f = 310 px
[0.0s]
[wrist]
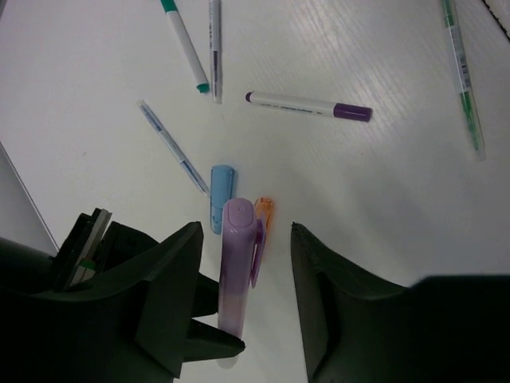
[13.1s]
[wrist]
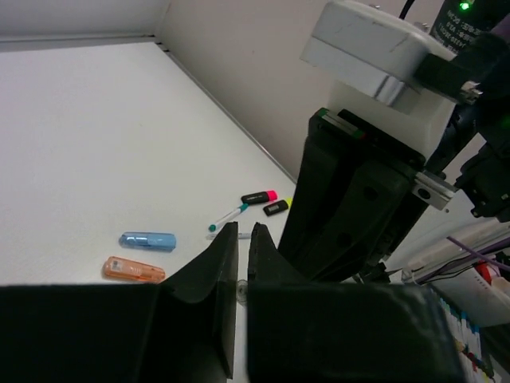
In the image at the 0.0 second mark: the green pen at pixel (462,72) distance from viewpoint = 23.2 cm.
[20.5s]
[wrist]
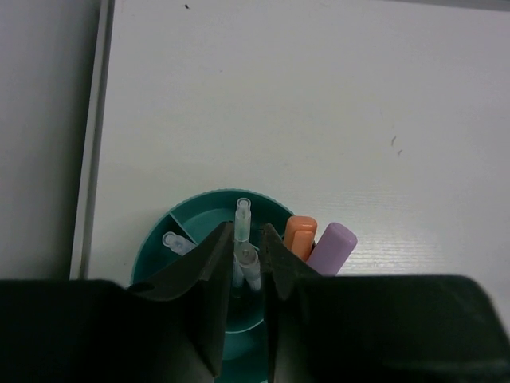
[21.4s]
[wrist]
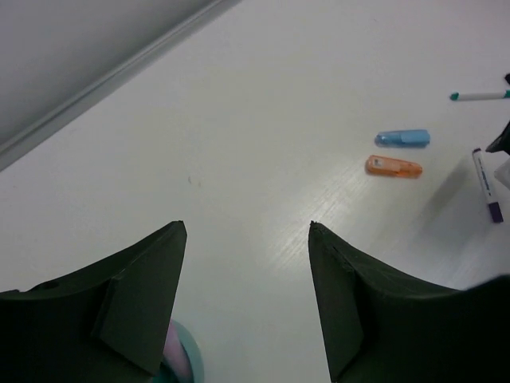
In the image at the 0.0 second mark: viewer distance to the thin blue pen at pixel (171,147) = 38.9 cm.
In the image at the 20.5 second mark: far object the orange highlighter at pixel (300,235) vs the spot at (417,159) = The spot at (417,159).
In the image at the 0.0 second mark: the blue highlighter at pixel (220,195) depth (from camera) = 35.8 cm.
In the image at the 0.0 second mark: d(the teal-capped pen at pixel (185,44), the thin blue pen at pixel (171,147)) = 12.0 cm.
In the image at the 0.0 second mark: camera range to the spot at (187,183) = 39.3 cm.
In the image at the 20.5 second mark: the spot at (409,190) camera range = 37.7 cm.
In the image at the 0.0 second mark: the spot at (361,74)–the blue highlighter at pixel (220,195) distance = 19.1 cm.
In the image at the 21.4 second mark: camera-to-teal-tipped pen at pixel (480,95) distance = 54.1 cm.
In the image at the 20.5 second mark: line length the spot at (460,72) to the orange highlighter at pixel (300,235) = 37.7 cm.
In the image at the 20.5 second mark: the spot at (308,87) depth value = 39.3 cm.
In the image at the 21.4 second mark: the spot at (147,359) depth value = 10.2 cm.
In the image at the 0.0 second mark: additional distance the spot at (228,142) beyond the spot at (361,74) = 8.2 cm.
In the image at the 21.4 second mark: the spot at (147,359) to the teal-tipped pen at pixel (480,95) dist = 65.0 cm.
